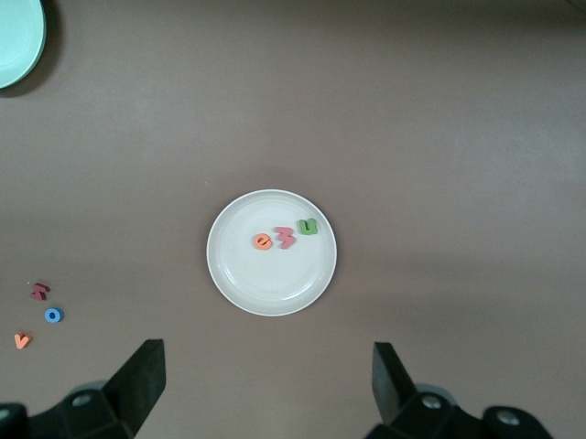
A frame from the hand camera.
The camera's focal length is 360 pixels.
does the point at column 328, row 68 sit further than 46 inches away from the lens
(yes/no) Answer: No
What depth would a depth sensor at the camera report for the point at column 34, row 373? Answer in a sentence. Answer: The point at column 34, row 373 lies at roughly 24 inches from the camera.
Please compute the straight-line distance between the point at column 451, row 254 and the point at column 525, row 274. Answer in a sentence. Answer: The actual distance between the point at column 451, row 254 and the point at column 525, row 274 is close to 5 inches.
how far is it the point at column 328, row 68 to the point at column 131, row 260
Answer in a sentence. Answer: The vector from the point at column 328, row 68 to the point at column 131, row 260 has a length of 17 inches.
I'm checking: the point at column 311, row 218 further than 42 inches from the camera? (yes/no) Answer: No
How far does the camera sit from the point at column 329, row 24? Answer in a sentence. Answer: The point at column 329, row 24 lies at roughly 20 inches from the camera.
